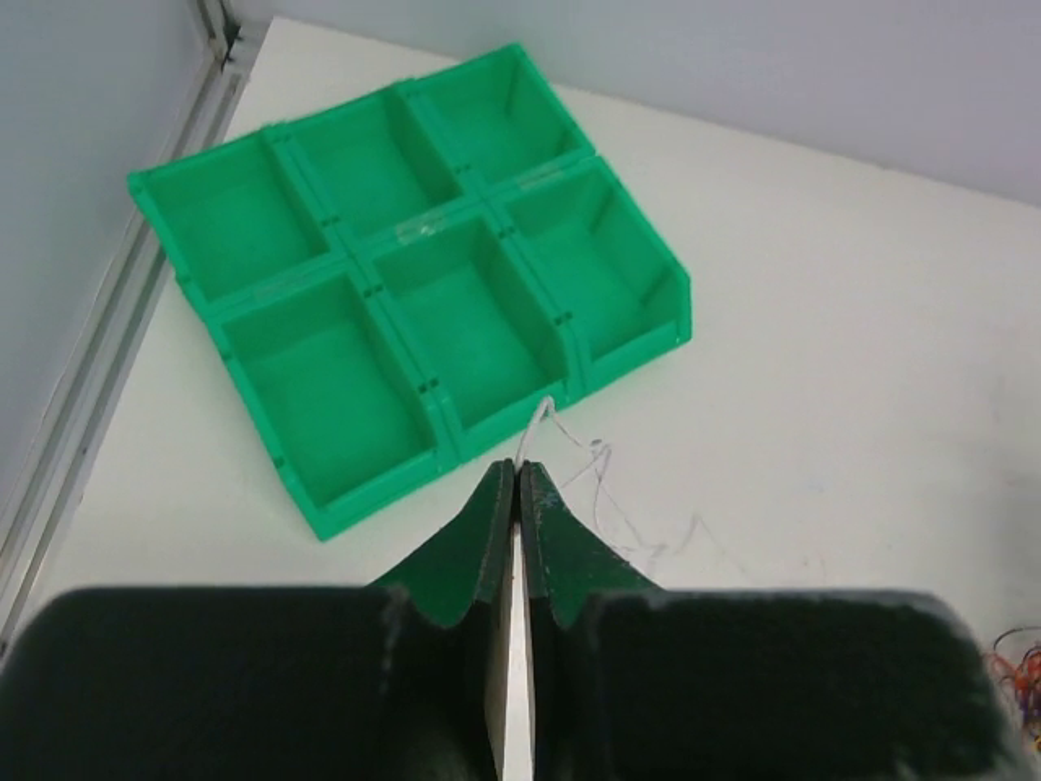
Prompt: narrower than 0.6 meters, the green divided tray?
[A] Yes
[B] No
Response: [A]

